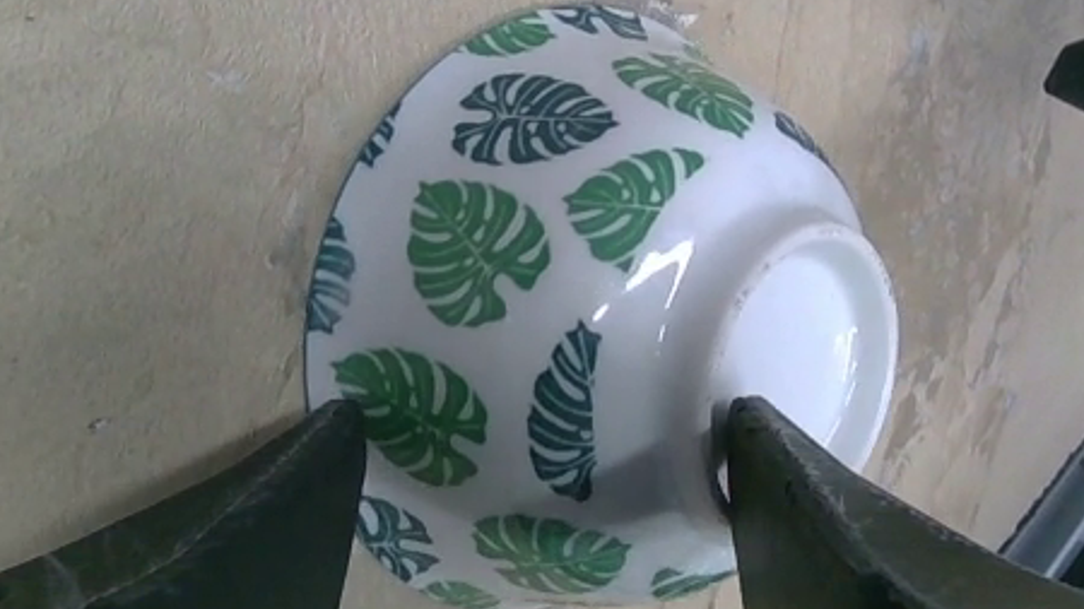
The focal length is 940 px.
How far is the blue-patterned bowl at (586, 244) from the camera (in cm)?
14.9
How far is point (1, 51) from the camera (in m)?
0.118
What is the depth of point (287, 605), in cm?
11.1
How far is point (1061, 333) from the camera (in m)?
0.368
